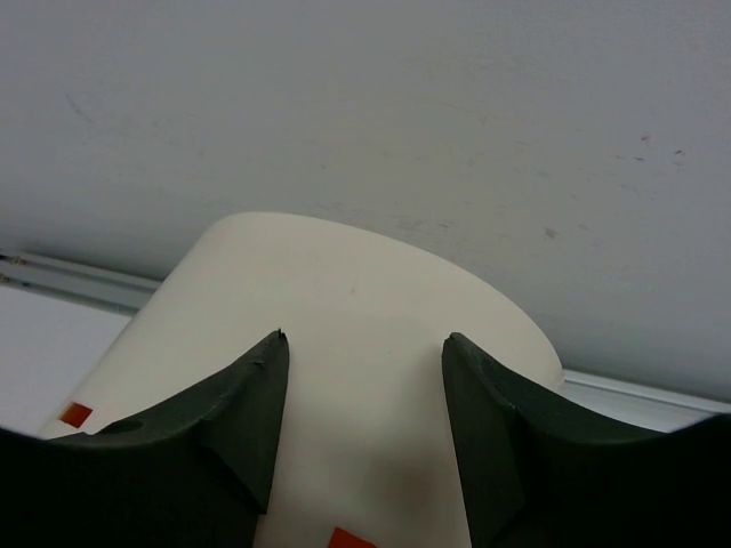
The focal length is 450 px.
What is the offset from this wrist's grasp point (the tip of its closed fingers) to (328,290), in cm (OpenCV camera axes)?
(-1.3, -1.8, 1.2)

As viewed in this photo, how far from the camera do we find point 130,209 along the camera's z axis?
1.499ft

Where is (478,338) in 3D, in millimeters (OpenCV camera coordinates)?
(38, 22, 164)

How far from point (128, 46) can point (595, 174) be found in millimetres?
321

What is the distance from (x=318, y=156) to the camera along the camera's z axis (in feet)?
1.084

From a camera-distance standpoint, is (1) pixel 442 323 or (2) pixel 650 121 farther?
(2) pixel 650 121

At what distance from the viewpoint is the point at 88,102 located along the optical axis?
36.1 cm

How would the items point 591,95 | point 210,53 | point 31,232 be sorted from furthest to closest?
point 31,232 > point 210,53 > point 591,95

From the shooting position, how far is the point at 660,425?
373 millimetres

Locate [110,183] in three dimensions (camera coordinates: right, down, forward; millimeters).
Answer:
(-257, -94, 434)

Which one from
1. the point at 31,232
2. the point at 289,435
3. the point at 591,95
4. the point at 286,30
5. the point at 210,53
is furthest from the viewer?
the point at 31,232

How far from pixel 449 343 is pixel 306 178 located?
0.801 feet

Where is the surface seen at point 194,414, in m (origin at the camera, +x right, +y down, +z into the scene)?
(-0.033, 0.025, 0.081)

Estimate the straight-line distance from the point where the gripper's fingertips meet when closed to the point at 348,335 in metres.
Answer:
0.007

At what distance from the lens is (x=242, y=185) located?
379mm

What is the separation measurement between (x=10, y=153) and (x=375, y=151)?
15.67 inches

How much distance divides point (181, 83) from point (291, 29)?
0.352 feet

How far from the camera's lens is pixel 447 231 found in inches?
13.64

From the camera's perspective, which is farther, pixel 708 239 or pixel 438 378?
pixel 708 239

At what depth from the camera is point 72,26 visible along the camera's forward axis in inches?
12.14

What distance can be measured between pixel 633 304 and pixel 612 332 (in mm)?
39

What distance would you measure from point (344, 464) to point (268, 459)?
0.024m

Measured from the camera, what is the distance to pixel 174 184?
0.406 metres

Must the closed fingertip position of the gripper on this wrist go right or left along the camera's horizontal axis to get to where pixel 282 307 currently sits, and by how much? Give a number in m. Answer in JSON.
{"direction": "left", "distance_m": 0.029}

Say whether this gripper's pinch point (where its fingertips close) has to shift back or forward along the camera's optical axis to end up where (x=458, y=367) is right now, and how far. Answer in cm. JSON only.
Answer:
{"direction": "back", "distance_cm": 2.4}

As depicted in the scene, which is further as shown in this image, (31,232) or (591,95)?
(31,232)

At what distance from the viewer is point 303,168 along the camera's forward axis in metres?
0.343
